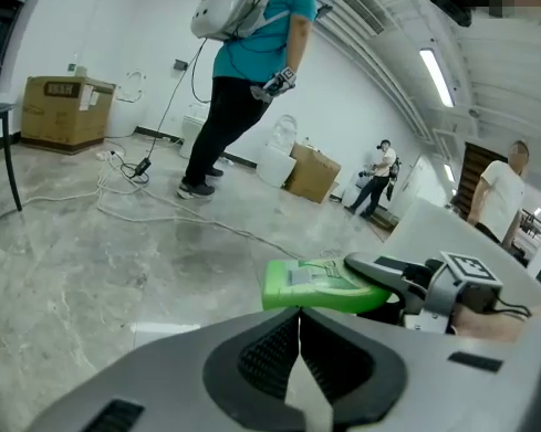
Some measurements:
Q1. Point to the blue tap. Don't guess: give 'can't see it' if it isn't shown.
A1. can't see it

Q2. What is the Euclidean distance between the bottle at 314,285 and pixel 343,98? Don't guess: give 'can't see it' if it isn't shown.
A2. 3.39 meters

Q3. Calculate the distance from pixel 299,125 to pixel 399,144.
A3. Just about 2.74 meters.

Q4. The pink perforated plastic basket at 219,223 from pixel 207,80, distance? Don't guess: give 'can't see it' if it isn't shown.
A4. can't see it

Q5. Looking at this photo, what's the depth of pixel 376,150?
A5. Looks like 3.15 meters.

